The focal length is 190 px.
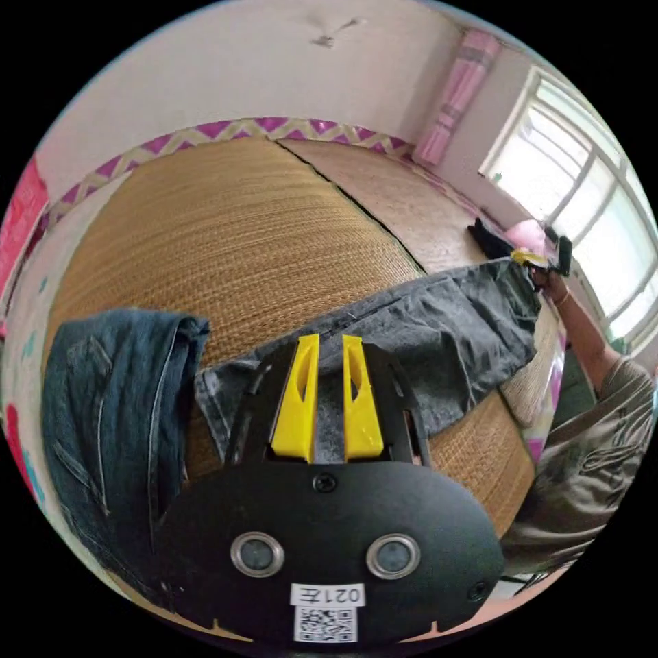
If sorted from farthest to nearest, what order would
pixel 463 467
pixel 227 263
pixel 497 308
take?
pixel 497 308 → pixel 227 263 → pixel 463 467

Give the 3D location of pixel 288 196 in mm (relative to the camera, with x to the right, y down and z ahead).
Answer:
(-139, -431, 510)

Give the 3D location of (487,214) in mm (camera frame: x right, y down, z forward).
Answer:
(1492, -1152, 1284)

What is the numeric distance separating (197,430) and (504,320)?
2.541 feet

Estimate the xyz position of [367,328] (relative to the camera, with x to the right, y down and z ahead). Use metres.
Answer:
(0.055, -0.008, 0.310)

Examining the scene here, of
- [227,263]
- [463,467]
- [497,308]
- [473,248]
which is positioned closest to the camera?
[463,467]

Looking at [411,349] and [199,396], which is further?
[411,349]

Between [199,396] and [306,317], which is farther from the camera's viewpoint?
[306,317]

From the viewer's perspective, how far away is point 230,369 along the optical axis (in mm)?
222

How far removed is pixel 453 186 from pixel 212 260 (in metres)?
2.357

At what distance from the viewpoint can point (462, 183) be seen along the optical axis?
4.457 ft

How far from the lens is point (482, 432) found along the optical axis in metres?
0.282

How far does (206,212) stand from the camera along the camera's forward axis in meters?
0.413

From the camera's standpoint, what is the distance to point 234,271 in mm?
331

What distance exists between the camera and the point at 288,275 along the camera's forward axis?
13.90 inches

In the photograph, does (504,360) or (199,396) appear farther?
(504,360)

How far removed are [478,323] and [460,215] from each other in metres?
0.961

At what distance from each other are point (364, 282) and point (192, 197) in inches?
25.00

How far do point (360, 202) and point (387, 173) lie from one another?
28.76 inches

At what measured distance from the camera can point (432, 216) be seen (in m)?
0.719

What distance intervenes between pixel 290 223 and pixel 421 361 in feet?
1.425

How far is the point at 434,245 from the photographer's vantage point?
1.862 feet

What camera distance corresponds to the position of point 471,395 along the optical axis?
0.303 m
